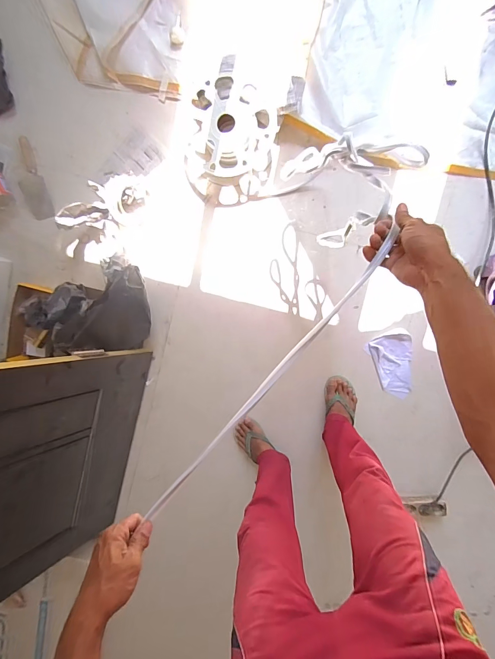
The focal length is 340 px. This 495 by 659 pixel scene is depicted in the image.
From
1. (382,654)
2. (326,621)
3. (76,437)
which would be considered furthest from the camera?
(76,437)

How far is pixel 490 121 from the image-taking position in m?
1.01

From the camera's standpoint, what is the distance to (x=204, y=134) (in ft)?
3.60

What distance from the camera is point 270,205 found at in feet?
3.78

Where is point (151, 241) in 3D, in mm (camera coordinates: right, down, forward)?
(-337, -308, 1194)

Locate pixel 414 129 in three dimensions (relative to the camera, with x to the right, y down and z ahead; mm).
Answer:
(540, -648, 1101)

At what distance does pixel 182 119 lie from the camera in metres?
1.13

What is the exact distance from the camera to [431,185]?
3.801ft

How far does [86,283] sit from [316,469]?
1098 millimetres

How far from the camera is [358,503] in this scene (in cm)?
71.1

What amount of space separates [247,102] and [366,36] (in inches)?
17.59

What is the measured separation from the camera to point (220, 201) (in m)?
1.16

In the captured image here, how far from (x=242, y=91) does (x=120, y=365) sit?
93.6 centimetres

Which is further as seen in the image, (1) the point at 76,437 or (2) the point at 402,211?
(1) the point at 76,437

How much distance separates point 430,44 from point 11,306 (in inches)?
65.64

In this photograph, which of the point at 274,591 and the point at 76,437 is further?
the point at 76,437

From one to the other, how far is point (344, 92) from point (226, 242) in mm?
607

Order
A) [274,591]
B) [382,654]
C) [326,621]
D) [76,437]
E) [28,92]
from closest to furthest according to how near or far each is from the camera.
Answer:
1. [382,654]
2. [326,621]
3. [274,591]
4. [76,437]
5. [28,92]

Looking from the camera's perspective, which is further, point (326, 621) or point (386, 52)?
point (386, 52)

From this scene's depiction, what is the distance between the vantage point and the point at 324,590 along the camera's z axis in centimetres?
117.2

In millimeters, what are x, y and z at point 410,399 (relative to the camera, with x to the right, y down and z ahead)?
(542, 232, 1132)

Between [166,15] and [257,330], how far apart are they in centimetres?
108.8

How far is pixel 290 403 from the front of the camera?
1259 millimetres
